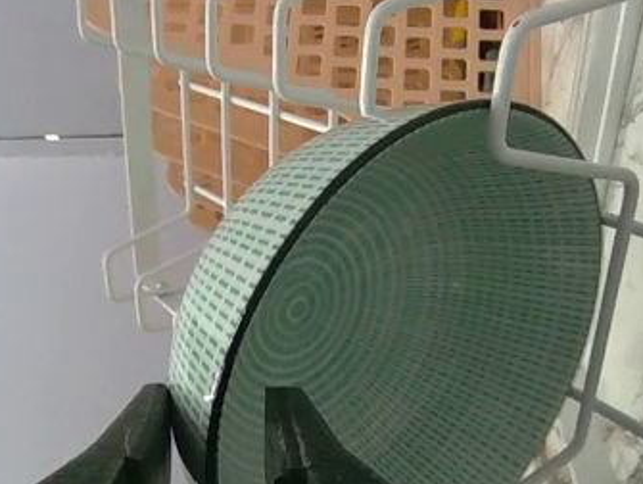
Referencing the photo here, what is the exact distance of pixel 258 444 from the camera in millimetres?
153

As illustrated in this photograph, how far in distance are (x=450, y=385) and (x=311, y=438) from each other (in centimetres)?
8.4

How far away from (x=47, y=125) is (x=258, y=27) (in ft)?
1.274

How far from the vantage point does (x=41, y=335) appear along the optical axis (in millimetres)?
735

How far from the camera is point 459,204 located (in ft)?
0.540

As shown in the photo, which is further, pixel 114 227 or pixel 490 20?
pixel 114 227

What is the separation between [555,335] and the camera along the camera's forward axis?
18.4 centimetres

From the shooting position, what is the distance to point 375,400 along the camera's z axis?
0.592 ft

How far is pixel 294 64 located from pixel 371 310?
303 millimetres

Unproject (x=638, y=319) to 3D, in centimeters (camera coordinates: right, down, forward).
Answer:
(10.6, 2.7, 26.2)

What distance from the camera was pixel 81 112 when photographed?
29.10 inches

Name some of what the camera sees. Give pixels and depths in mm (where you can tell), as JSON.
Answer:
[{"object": "wire dish rack", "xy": [561, 35]}, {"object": "plain light teal bowl", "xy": [407, 323], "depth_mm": 180}]

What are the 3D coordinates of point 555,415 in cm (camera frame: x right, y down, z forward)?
(5.8, 4.3, 18.9)

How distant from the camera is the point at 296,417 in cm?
12.1

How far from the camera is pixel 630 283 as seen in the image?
271mm

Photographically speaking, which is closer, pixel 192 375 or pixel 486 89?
pixel 192 375

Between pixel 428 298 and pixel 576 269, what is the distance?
0.034m

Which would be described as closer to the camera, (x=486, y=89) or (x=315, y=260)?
(x=315, y=260)
